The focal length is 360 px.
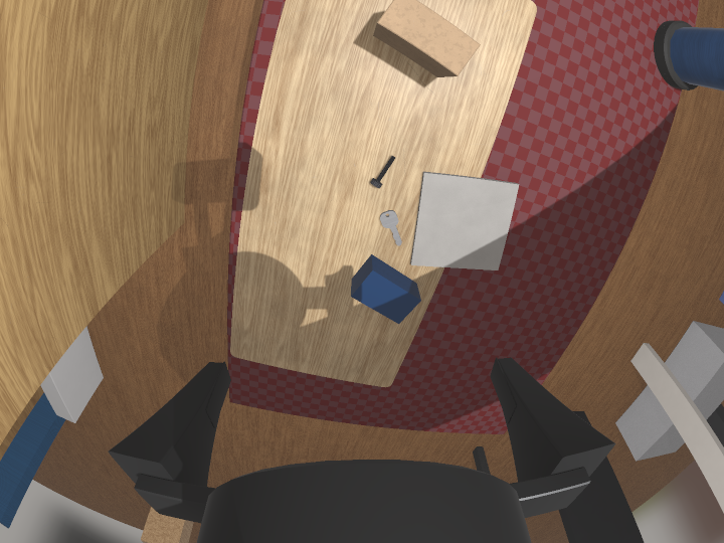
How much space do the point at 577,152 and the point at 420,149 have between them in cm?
18.6

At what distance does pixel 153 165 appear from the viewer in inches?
29.76

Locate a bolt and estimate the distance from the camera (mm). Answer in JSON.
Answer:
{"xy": [382, 174], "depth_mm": 347}

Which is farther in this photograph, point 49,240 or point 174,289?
point 174,289

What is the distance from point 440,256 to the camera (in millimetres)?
396

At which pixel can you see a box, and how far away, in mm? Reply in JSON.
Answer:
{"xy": [425, 37], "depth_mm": 224}

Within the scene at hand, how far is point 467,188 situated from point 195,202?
0.92 m

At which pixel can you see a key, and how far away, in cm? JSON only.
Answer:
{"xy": [391, 224], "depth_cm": 37.9}

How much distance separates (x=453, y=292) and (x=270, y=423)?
1.44m

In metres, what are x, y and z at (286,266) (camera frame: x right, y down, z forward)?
(-0.088, -0.005, 0.407)

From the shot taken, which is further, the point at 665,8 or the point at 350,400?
the point at 350,400

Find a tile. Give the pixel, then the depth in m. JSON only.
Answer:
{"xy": [463, 221], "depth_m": 0.374}

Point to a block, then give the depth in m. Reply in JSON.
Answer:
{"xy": [385, 290], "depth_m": 0.381}

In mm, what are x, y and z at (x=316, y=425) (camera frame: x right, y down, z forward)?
(-215, 724, 1559)

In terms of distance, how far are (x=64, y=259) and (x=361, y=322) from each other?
54.0 centimetres

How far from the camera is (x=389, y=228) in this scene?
1.263 ft

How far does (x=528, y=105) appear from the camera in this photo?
0.32 metres

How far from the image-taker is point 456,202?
14.31 inches

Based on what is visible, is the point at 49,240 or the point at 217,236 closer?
the point at 49,240

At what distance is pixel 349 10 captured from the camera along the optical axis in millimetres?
272

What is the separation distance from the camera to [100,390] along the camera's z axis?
1.50 m

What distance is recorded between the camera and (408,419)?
1.822 ft
